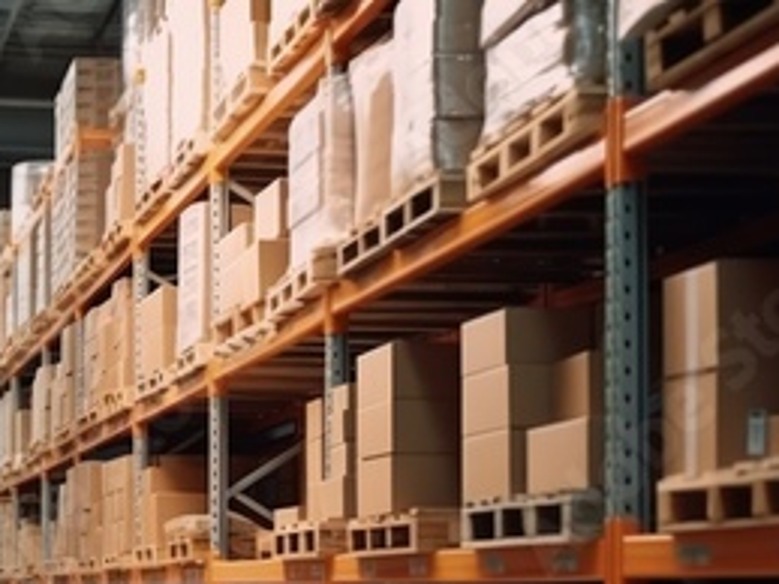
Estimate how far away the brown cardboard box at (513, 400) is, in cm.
559.4
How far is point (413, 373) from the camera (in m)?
6.656
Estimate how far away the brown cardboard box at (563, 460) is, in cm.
522.7
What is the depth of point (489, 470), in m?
5.680
